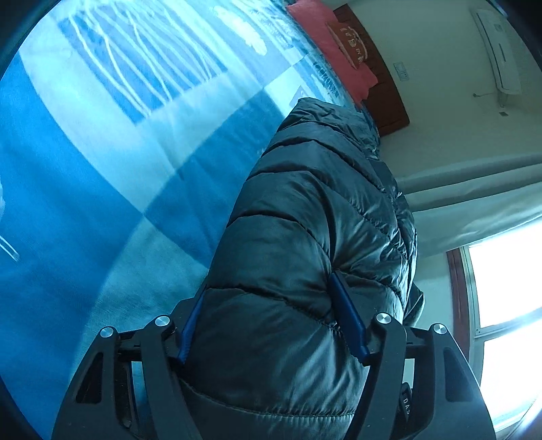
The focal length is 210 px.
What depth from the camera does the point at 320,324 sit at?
9.2 cm

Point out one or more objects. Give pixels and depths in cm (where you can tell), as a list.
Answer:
- red pillow [335,47]
- dark quilted puffer jacket [305,237]: 11.1 cm

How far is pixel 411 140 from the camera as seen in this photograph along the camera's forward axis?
4.076 ft

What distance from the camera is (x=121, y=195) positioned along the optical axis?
0.096 meters

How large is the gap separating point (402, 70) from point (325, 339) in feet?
6.271

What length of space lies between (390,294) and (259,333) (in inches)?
3.51

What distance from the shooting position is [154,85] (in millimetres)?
116

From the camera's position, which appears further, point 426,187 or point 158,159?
point 426,187

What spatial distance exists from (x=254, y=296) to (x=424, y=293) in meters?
0.874

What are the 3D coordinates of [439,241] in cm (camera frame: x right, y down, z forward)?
(66.0, 6.2, 62.9)

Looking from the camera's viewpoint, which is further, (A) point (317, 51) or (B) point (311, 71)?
(A) point (317, 51)

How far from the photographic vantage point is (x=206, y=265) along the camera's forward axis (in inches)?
5.38

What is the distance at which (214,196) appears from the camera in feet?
0.506

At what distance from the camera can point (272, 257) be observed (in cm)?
10.3

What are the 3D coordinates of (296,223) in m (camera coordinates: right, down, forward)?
(0.013, -0.001, 0.113)

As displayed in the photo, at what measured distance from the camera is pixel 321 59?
0.736 m

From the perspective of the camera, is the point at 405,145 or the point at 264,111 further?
the point at 405,145

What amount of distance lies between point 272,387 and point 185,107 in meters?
0.194
